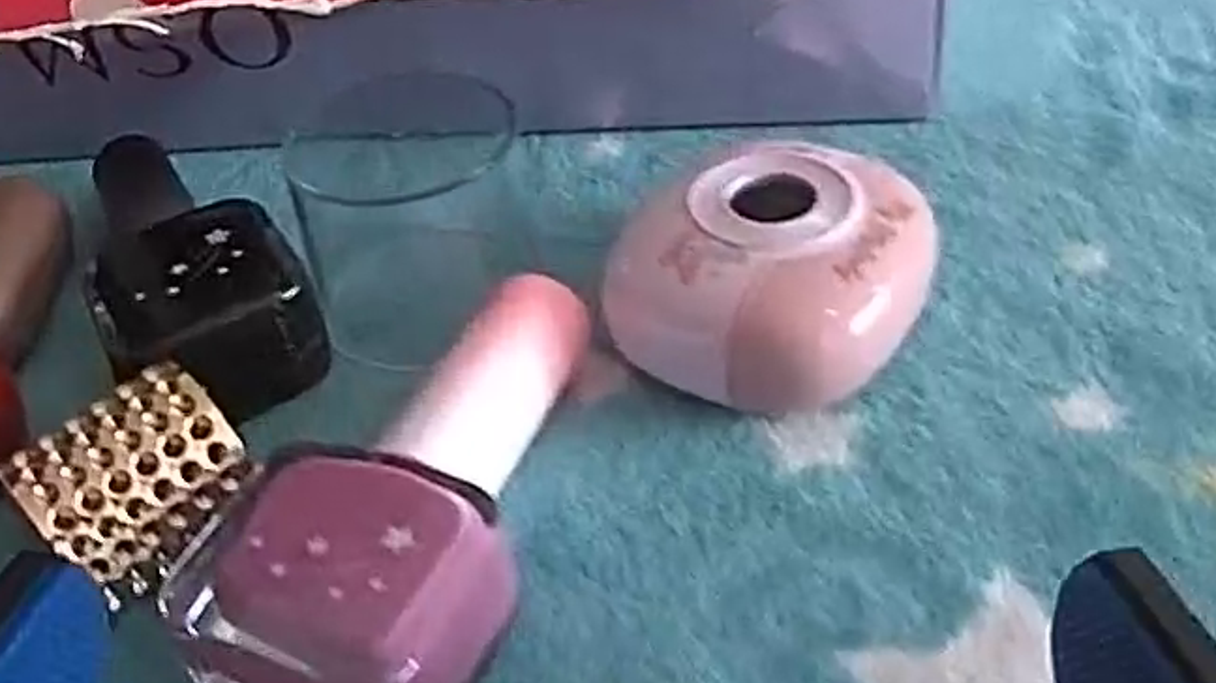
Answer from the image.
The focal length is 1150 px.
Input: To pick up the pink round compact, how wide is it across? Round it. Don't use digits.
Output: Four centimetres
